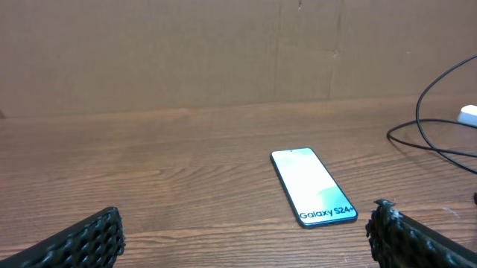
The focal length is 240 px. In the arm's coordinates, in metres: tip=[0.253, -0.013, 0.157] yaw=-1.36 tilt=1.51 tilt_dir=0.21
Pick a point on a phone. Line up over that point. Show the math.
Phone: at (320, 203)
Where the gripper would land: below the image
Offset right in the image ~ 0.108 m
Offset up in the image ~ 0.164 m
Image right, in the arm's axes = (cos(yaw), sin(yaw)) = (cos(-1.36), sin(-1.36)) = (0.209, -0.978)
Image up, in the arm's axes = (-sin(yaw), cos(yaw)) = (0.978, 0.209)
Move = offset right * image right + offset up * image up = 0.108 * (0.209, -0.978) + 0.164 * (0.978, 0.209) = (0.183, -0.071) m
New position = tip + move = (0.253, -0.013) + (0.183, -0.071) = (0.436, -0.084) m
Length of the move = sqrt(0.183**2 + (-0.071)**2) = 0.196 m
Already lined up (within 0.02 m)? 0.196 >= 0.02, so no
